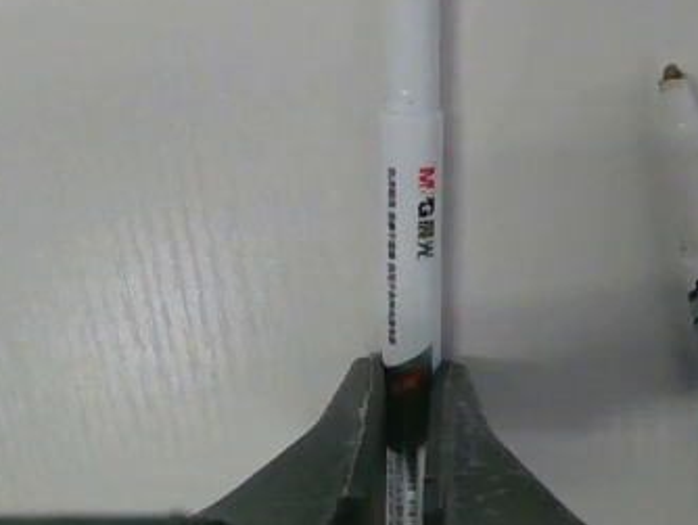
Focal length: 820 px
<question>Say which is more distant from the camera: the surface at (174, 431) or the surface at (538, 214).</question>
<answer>the surface at (174, 431)</answer>
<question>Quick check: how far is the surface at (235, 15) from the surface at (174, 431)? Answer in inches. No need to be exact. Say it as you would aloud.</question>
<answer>three inches</answer>
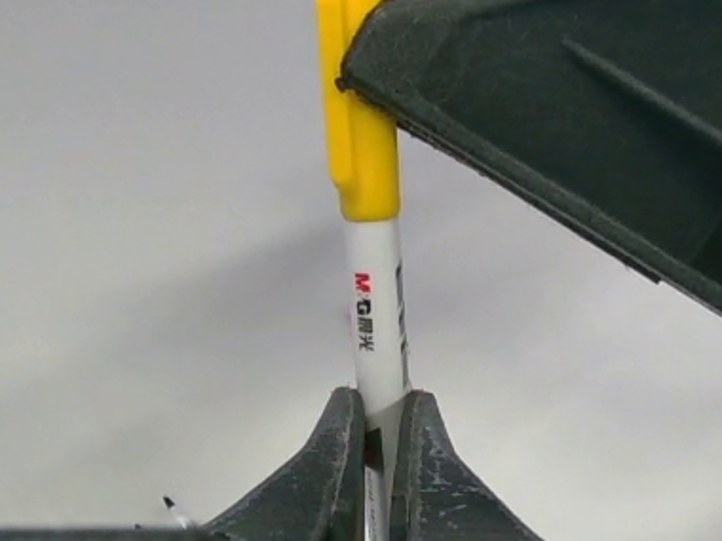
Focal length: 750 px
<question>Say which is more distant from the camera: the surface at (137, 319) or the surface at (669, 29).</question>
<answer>the surface at (137, 319)</answer>
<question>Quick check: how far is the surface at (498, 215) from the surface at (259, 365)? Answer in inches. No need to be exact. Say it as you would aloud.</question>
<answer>eleven inches</answer>
